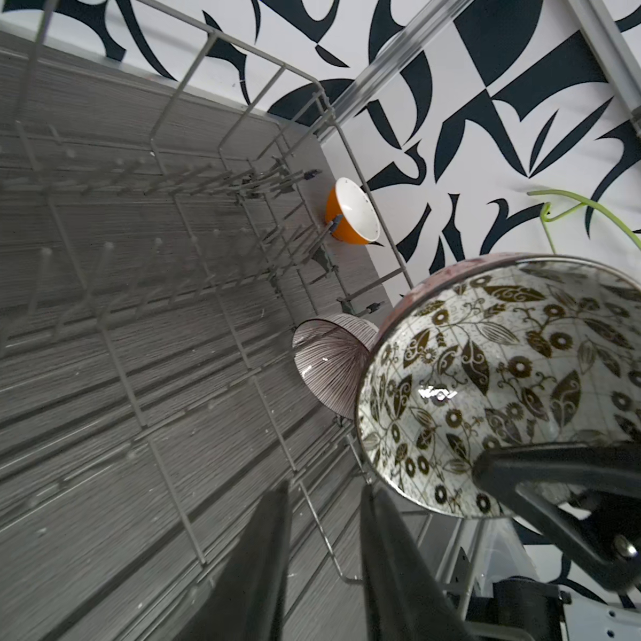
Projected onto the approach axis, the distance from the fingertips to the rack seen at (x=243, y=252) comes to 37.2 cm.
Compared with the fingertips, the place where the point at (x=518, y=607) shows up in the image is lower.
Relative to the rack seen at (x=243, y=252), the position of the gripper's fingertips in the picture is lower.
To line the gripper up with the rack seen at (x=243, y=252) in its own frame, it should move 9.5 cm left and 5.7 cm down.
